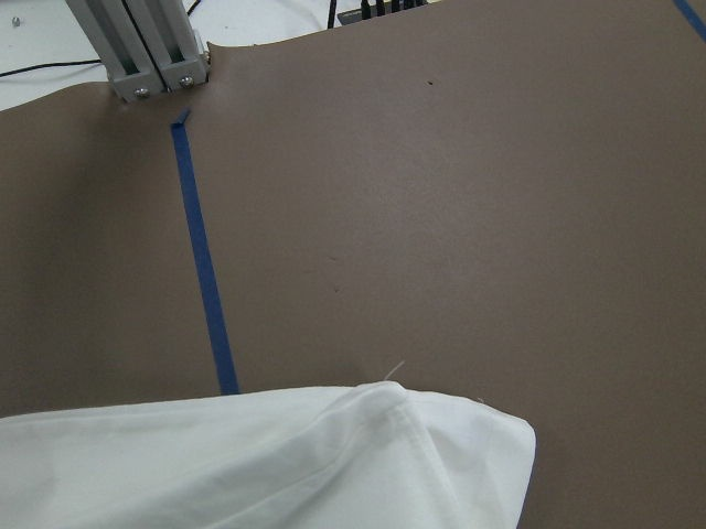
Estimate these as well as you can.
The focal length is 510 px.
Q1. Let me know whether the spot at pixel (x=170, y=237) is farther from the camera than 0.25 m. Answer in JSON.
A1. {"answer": true}

